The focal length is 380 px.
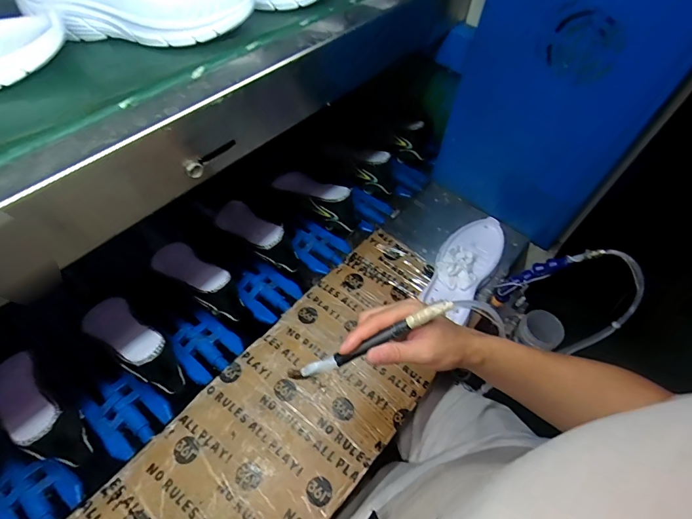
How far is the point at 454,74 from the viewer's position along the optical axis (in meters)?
0.70

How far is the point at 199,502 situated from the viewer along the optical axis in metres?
0.48

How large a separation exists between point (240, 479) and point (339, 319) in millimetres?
265

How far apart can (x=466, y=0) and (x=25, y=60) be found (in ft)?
2.04

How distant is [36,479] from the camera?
1.706 ft

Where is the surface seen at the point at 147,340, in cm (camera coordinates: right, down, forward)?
(-28.5, 11.6, 55.2)

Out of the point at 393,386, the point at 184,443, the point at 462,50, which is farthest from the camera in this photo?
the point at 462,50

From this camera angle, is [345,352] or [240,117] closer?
[345,352]

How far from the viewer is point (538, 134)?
2.637 ft

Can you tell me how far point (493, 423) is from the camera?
607 millimetres

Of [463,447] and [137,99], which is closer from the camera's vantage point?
[137,99]

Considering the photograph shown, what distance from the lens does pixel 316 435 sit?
21.07 inches

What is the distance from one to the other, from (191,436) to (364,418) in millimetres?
241

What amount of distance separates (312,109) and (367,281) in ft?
1.30

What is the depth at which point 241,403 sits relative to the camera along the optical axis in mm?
551

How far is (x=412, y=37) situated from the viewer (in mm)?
669

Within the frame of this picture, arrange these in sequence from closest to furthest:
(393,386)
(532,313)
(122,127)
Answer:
1. (122,127)
2. (393,386)
3. (532,313)

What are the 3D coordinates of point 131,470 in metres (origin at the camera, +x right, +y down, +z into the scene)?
(-0.277, 0.273, 0.497)

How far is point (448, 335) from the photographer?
39.8cm

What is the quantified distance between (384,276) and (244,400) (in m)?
0.31

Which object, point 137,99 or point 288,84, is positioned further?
point 288,84

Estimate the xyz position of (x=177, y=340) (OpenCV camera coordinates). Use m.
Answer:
(-0.280, 0.135, 0.641)

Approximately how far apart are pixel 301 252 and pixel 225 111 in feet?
1.00
